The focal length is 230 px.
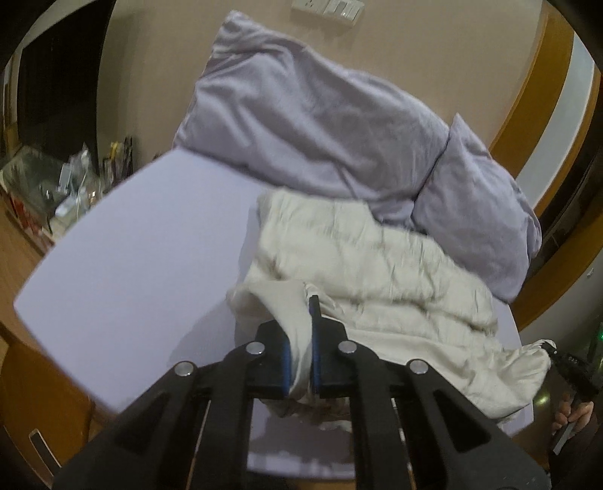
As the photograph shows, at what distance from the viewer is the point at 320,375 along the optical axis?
0.07 metres

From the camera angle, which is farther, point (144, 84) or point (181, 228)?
point (144, 84)

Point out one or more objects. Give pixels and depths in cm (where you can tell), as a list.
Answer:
- cluttered shelf [57, 189]
- pale lavender bed [132, 264]: 24.9 cm

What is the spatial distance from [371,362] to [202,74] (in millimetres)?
629

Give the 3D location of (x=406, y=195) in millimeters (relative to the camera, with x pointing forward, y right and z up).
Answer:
(551, 278, 131)

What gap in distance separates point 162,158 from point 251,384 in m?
0.53

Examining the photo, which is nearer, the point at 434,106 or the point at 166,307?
the point at 166,307

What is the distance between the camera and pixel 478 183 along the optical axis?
44.8 centimetres

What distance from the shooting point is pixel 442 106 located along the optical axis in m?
0.46

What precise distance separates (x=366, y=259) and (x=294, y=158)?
0.881 ft

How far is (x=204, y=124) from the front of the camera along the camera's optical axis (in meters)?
0.45

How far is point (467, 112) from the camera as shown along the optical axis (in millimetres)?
442

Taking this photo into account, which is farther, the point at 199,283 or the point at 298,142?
the point at 298,142

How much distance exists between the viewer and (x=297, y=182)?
0.49 m

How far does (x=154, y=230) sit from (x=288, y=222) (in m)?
0.21

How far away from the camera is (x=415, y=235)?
428 millimetres

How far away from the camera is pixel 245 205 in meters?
0.42

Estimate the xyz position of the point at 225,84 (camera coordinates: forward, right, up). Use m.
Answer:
(0.402, -0.165, 0.356)
